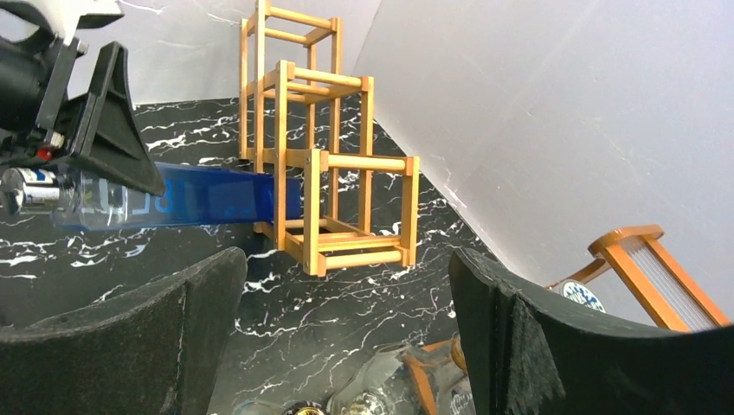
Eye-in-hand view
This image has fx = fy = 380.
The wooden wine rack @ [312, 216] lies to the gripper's left.
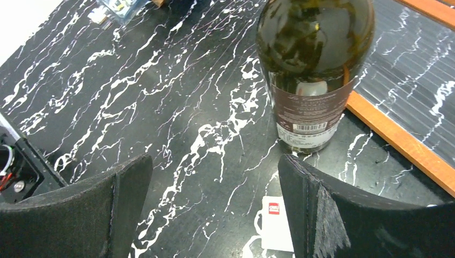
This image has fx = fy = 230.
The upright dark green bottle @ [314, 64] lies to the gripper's right.
